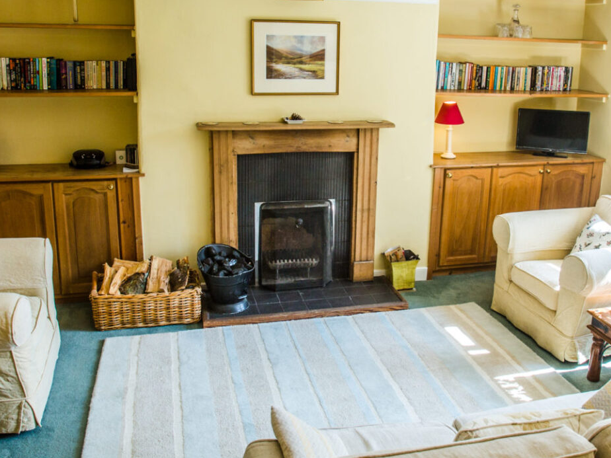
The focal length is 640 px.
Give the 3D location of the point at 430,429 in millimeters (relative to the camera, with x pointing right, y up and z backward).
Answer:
(453, -711, -2288)

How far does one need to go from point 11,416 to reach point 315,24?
9.40 ft

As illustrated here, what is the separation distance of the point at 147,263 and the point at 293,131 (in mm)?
1304

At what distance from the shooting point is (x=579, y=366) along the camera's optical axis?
3558 millimetres

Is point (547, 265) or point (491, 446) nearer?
point (491, 446)

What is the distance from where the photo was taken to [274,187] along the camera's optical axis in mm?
4439

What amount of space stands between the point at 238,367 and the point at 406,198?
184 cm

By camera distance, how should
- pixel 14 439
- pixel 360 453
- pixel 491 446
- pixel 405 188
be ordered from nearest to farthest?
pixel 491 446
pixel 360 453
pixel 14 439
pixel 405 188

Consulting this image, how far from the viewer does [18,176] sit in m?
4.16

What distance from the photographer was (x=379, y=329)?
13.2 feet

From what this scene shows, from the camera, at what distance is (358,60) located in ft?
14.3

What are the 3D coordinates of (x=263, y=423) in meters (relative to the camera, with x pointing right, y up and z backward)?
(-0.19, -0.91, -3.11)

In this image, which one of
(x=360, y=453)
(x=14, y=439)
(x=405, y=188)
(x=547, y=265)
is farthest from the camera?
(x=405, y=188)

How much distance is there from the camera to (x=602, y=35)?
4.82 meters

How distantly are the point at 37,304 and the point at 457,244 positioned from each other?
115 inches

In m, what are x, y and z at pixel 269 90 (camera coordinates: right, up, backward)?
(-0.23, 0.94, -4.29)

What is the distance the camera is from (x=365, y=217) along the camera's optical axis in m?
4.59

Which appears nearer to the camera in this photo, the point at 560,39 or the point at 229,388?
the point at 229,388

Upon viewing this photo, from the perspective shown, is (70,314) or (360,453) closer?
(360,453)

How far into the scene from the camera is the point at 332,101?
14.5 feet

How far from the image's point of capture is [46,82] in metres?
4.27

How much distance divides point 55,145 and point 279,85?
1.62 metres

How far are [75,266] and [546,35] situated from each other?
4.00 meters
